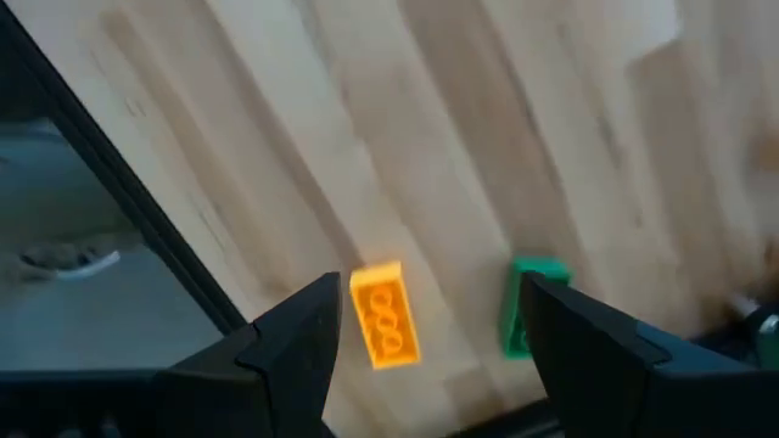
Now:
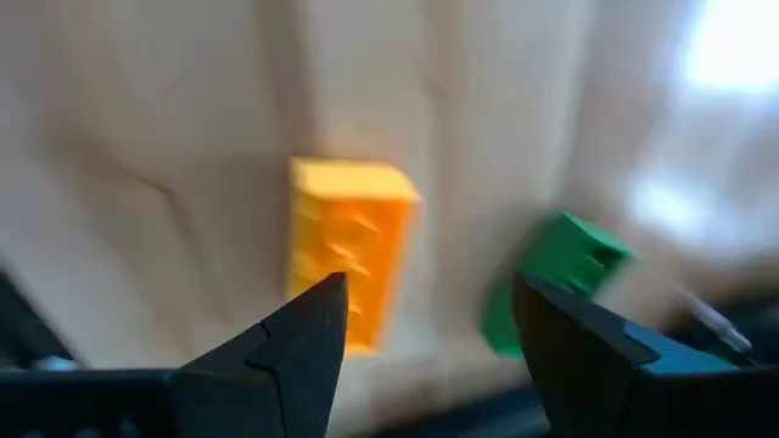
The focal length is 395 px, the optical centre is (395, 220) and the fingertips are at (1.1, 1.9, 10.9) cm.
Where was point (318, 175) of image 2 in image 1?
[359, 276]
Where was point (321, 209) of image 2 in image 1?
[364, 293]
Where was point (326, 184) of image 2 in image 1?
[363, 279]
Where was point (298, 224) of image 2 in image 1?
[354, 300]
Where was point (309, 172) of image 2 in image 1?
[356, 275]
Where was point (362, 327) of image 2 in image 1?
[404, 347]
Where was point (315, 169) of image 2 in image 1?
[359, 273]
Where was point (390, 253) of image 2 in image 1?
[403, 306]
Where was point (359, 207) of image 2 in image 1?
[382, 287]
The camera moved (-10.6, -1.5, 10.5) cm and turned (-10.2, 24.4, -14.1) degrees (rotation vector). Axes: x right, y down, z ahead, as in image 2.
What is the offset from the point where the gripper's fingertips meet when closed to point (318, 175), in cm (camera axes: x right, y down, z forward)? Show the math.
Same point in image 1: (359, 276)
Lens distortion: small
Without the rotation = (359, 276) rotated by (10.2, -24.4, 14.1) degrees = (167, 173)
Parallax in x = 167 - 318 = -151 px
Pixels from centre = 167 - 395 = -228 px
Depth = (focal length * move right - pixels from centre * move ahead) / parallax = (395 * (-10.6) - (-228) * 10.5) / (-151) = (-4187 - (-2394)) / (-151) = -1793 / (-151) = 11.9 cm
Right of the camera = (x - centre x) * depth / focal length = (318 - 395) * 11.9 / 395 = -2.3 cm
Down from the camera = (y - centre y) * depth / focal length = (175 - 220) * 11.9 / 395 = -1.4 cm
From the fingertips = (right, down, depth) - fingertips = (-2.3, -1.4, 11.9) - (1.1, 1.9, 10.9) = (-3.4, -3.3, 1.0) cm
Between the fingers? no
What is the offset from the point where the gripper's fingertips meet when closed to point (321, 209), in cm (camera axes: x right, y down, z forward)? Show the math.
Same point in image 1: (364, 293)
Lens distortion: small
Without the rotation = (364, 293) rotated by (10.2, -24.4, 14.1) degrees = (170, 193)
Parallax in x = 170 - 321 = -151 px
Pixels from centre = 170 - 395 = -225 px
Depth = (focal length * move right - pixels from centre * move ahead) / parallax = (395 * (-10.6) - (-225) * 10.5) / (-151) = (-4187 - (-2362.5)) / (-151) = -1824.5 / (-151) = 12.1 cm
Right of the camera = (x - centre x) * depth / focal length = (321 - 395) * 12.1 / 395 = -2.3 cm
Down from the camera = (y - centre y) * depth / focal length = (209 - 220) * 12.1 / 395 = -0.3 cm
From the fingertips = (right, down, depth) - fingertips = (-2.3, -0.3, 12.1) - (1.1, 1.9, 10.9) = (-3.4, -2.2, 1.2) cm
Between the fingers? no
